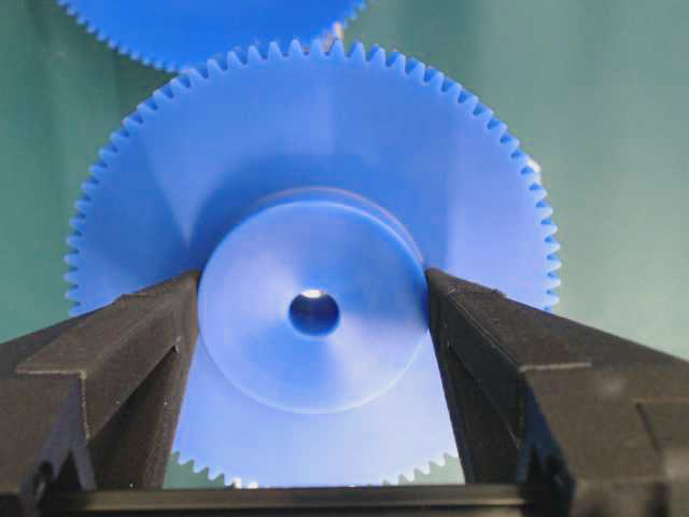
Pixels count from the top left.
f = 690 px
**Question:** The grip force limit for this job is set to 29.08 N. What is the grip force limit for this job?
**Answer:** The grip force limit is 29.08 N.

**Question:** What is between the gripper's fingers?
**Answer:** The hub of a blue gear

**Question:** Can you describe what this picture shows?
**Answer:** Two dark gripper fingers are on either side of the round raised hub of a blue toothed gear, with part of another blue gear behind it and a green surface in the background.

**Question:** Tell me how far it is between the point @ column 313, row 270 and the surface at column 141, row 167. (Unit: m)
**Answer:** 0.049

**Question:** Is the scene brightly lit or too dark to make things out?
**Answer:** The scene is brightly lit and things are easy to make out.

